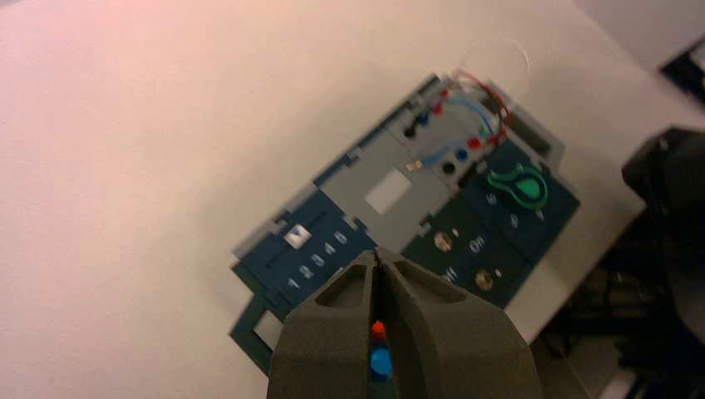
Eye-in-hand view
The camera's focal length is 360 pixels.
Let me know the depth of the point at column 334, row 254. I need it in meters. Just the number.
0.334
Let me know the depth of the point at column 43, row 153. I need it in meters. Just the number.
0.410
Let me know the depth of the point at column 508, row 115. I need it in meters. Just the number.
0.420
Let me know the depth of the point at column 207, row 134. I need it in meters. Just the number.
0.446
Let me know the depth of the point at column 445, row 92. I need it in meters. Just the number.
0.411
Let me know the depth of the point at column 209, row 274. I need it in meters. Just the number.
0.396
